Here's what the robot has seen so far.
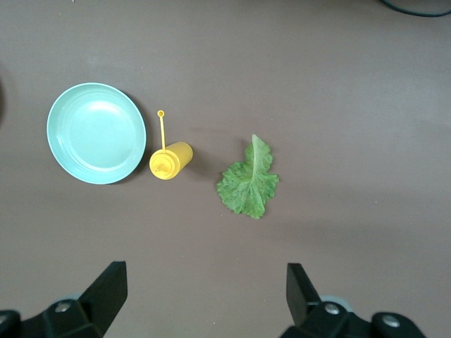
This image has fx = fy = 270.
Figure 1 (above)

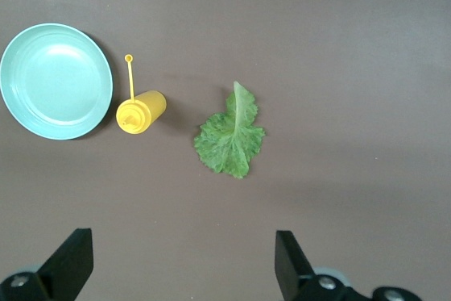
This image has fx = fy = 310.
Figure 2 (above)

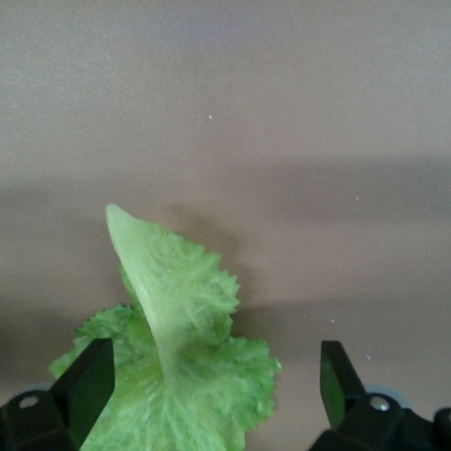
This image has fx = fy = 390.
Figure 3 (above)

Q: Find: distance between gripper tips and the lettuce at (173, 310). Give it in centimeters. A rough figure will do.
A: 3 centimetres
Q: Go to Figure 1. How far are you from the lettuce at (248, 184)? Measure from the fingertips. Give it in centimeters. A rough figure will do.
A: 39 centimetres
